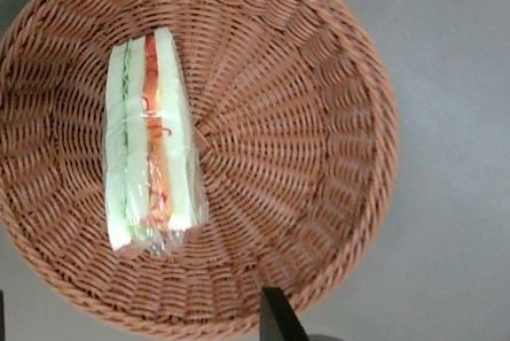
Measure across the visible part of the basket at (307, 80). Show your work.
Real span ≈ 29.3 cm
Opposite edges: (0, 218), (376, 55)
Apparent span = √((376 − 0)² + (218 − 55)²) = 410 px
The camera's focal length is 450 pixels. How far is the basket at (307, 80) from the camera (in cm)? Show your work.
Distance from the camera = focal length × real span / apparent span = 450 × 29.3 / 410 = 32.2 cm
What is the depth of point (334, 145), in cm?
33.9
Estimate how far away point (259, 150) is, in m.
0.346
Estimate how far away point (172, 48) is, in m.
0.316
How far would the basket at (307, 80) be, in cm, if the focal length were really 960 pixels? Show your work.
Distance from the camera = focal length × real span / apparent span = 960 × 29.3 / 410 = 68.6 cm
